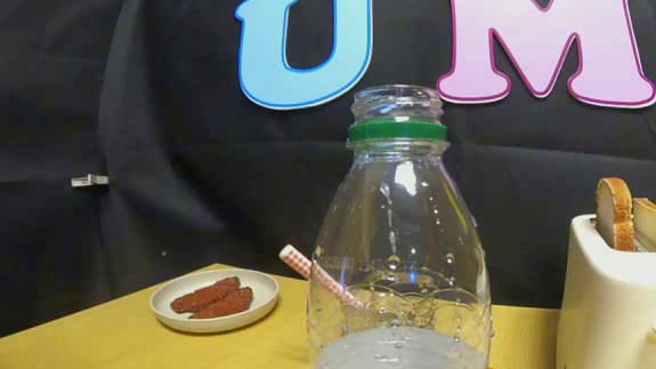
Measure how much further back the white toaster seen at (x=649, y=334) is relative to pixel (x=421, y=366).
46 millimeters
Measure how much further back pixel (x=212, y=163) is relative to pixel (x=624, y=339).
638 millimeters
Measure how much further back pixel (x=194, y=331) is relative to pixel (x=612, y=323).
289 millimeters
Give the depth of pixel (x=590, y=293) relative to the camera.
179 millimeters
